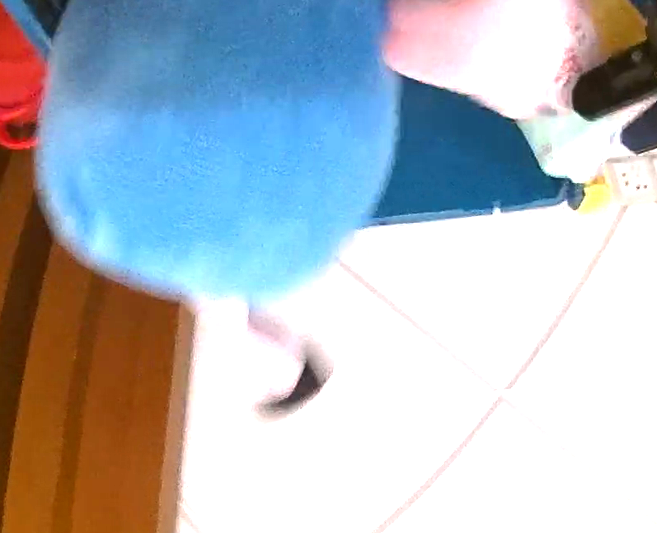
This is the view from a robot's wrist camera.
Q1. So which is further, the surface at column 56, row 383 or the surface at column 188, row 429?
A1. surface at column 188, row 429

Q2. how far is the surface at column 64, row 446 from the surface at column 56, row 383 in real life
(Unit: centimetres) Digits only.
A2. 8.5

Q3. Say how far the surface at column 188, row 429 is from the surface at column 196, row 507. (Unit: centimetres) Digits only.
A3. 11.8

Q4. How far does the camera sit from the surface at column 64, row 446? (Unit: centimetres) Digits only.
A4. 55.3

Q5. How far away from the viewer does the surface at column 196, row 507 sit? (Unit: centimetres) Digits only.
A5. 65.2

